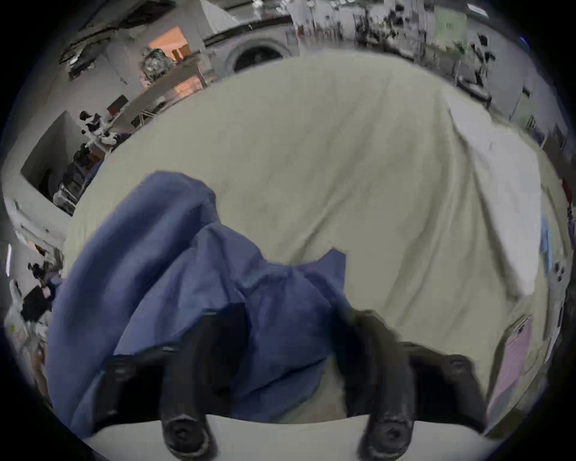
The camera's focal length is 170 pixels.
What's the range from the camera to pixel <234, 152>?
about 19.9 centimeters

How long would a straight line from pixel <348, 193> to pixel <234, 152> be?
about 15.2 centimeters

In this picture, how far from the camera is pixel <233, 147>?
about 20.5 centimeters

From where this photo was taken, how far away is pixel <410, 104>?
about 18.3 centimeters

